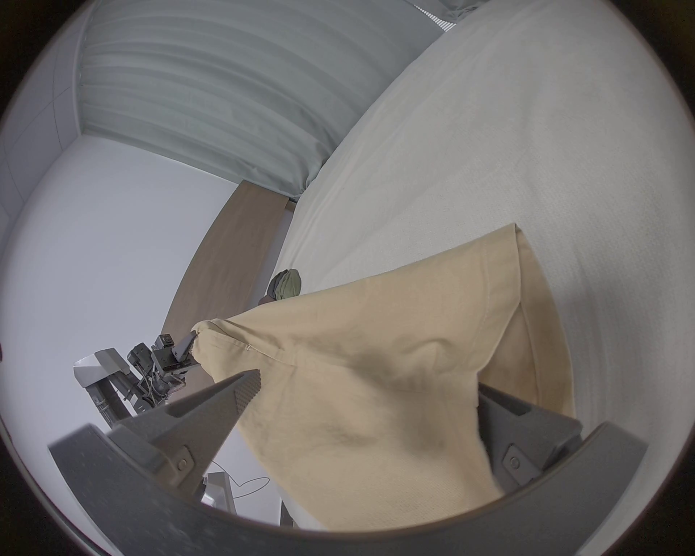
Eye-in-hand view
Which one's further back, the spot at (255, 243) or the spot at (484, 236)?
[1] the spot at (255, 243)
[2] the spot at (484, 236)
[1]
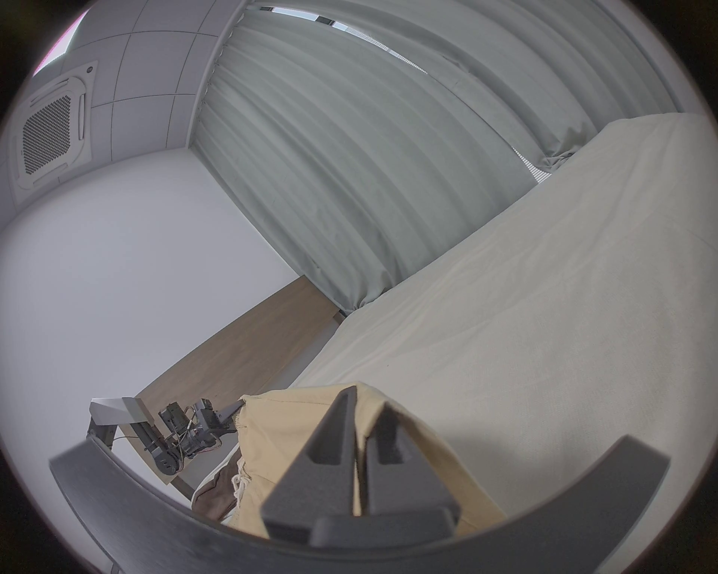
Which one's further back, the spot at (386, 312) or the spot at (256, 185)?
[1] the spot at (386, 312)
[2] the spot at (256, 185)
[2]
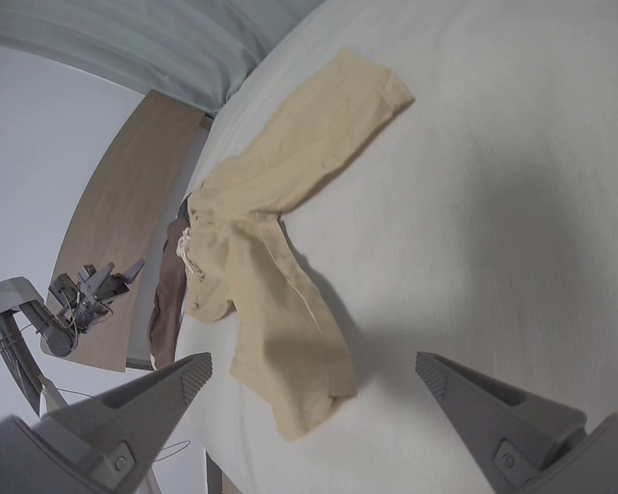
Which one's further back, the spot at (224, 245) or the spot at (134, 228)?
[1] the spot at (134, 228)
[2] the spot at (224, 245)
[1]
